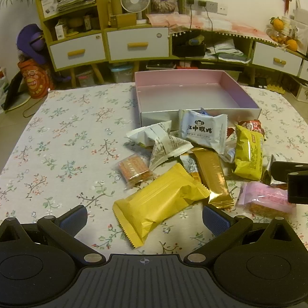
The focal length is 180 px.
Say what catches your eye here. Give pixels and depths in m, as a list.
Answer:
- pink box (195,95): 0.422 m
- plain yellow packet (160,201): 0.201 m

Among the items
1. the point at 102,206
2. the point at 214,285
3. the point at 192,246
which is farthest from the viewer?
the point at 102,206

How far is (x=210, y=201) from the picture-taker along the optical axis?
21.4 centimetres

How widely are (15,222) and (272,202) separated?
274 mm

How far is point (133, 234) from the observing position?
0.197 meters

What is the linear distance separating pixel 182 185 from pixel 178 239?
0.069 metres

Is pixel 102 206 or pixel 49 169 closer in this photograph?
pixel 102 206

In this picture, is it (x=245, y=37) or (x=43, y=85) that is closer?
(x=245, y=37)

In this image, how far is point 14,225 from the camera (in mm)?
65

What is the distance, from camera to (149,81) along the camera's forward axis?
445 millimetres

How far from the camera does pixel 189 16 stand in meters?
0.836

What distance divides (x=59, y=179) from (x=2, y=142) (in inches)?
41.01

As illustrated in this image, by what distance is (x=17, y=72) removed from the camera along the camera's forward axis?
1.066m

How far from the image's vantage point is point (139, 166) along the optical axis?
0.258 meters

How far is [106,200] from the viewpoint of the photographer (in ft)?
0.796

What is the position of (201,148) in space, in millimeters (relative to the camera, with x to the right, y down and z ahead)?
(76, -9, 275)

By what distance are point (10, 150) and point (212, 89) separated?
109.6 cm

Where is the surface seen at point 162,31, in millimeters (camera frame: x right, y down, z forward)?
(59, -713, 851)
